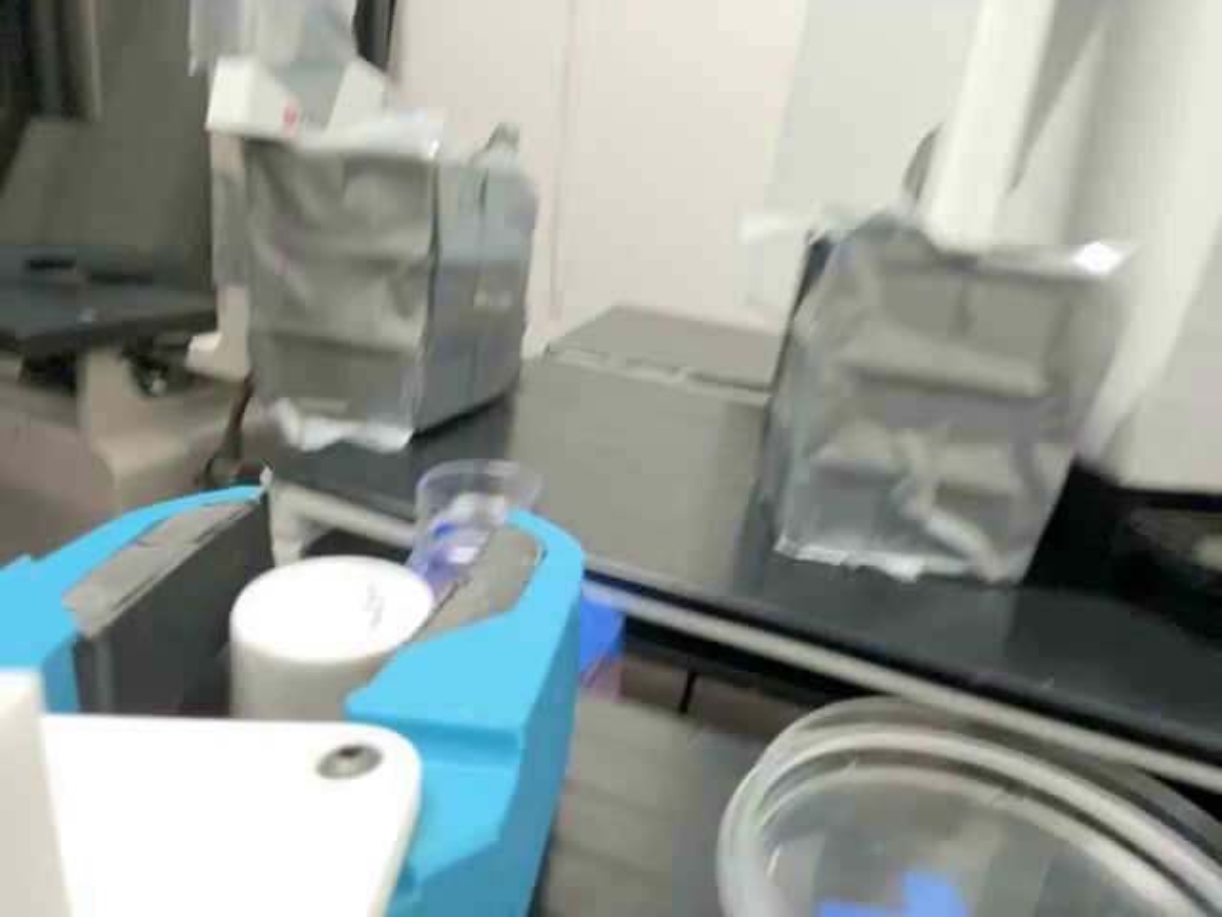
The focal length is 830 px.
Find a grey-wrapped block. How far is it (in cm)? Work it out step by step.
Position in the image: (940, 373)
Endpoints: (912, 575), (959, 252)
Size in the image = √((959 − 912)² + (575 − 252)²) = 326 px
Physical size ≈ 11.1 cm
Distance from the camera = focal length × physical size ÷ size in the image = 830 × 11.1 ÷ 326 = 28.3 cm
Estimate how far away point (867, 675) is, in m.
0.24
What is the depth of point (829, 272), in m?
0.27
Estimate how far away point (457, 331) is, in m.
0.35
